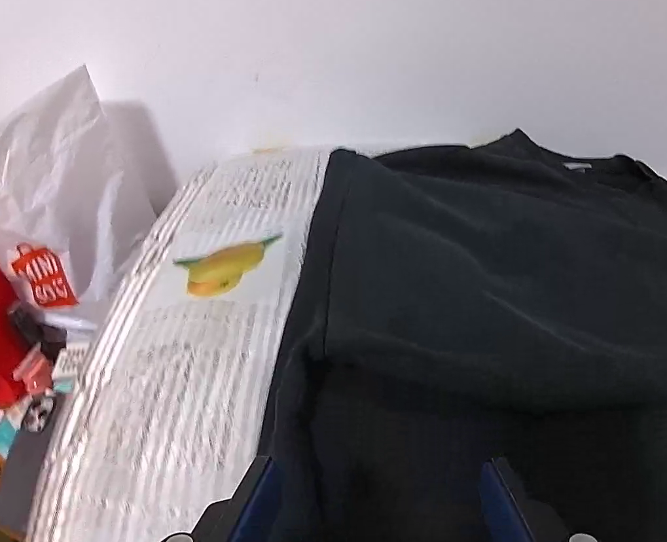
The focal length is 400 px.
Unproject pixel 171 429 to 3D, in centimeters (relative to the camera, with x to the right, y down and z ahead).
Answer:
(-8.6, 7.7, 18.5)

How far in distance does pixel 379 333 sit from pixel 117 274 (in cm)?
36.0

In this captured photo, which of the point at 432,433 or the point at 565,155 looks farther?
the point at 565,155

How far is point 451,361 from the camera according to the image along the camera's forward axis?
0.595ft

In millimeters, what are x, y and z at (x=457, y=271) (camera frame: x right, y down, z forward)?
(72, -1, 227)

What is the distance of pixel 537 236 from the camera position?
0.885 ft

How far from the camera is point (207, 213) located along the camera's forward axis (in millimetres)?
348

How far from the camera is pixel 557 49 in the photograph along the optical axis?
34.9 cm

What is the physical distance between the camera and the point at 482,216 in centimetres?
28.7

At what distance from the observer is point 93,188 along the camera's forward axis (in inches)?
15.28

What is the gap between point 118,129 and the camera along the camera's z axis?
1.375ft

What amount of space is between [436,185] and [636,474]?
25.9 cm

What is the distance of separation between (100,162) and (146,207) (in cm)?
9.4

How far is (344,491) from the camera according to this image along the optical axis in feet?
0.479

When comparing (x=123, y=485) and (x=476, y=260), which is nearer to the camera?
(x=123, y=485)

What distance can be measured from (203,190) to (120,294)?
15.0cm

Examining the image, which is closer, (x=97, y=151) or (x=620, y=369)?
(x=620, y=369)

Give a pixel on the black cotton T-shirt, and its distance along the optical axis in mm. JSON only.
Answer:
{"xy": [551, 313], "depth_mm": 214}

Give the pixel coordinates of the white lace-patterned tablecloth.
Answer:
(191, 366)
